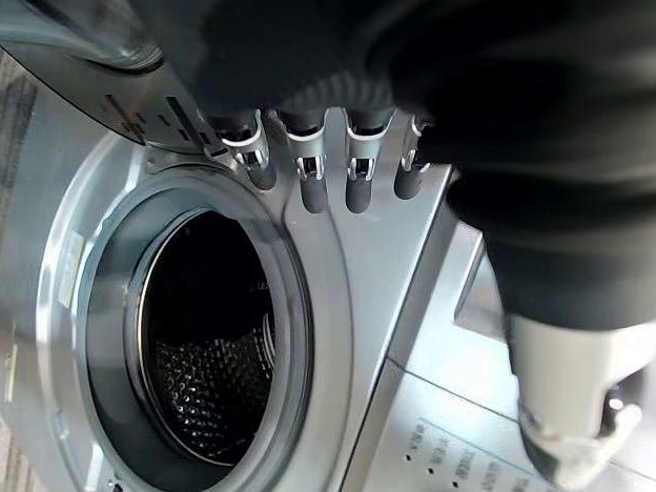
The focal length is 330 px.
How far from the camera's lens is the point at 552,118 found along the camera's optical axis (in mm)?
48

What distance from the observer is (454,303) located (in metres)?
0.211

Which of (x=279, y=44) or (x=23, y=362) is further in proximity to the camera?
(x=23, y=362)

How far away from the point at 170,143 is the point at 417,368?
0.981 ft

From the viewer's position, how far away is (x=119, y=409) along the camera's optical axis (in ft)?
1.341

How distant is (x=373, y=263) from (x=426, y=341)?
0.066 m

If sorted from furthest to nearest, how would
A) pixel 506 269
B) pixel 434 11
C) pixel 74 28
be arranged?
1. pixel 74 28
2. pixel 506 269
3. pixel 434 11

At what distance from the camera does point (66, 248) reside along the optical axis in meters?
0.453

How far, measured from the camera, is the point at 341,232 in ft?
0.860

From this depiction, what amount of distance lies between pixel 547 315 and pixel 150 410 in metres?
0.476

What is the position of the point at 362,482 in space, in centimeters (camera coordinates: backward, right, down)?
(-22.7, 2.5, 17.1)

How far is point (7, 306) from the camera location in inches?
20.87

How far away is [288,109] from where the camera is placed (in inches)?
3.50

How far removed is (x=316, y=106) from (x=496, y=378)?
19.5 cm

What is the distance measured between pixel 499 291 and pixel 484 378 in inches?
5.98

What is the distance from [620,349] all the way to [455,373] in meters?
0.155

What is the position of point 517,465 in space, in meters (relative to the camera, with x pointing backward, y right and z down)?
(-0.188, 0.115, 0.133)

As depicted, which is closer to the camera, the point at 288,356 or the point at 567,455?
the point at 567,455

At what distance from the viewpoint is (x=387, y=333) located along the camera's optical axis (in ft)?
0.757

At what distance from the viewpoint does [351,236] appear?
257 millimetres

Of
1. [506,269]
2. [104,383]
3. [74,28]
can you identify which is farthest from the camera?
[104,383]

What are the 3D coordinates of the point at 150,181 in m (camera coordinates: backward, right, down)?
(-0.409, -0.213, -0.077)

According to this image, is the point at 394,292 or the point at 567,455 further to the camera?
the point at 394,292
